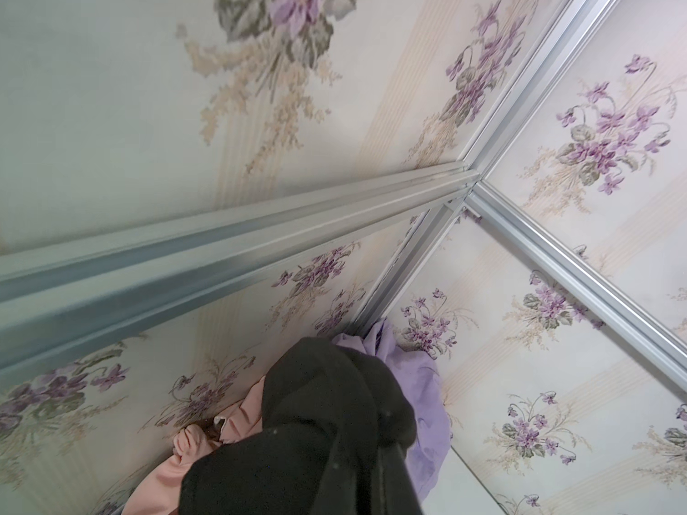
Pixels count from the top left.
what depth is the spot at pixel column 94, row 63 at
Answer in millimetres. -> 107 millimeters.
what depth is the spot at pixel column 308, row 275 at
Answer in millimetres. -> 337 millimeters.
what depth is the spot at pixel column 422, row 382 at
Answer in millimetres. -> 526 millimeters.
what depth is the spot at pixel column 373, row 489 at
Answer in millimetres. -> 67 millimeters.
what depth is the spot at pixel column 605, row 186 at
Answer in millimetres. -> 369 millimeters.
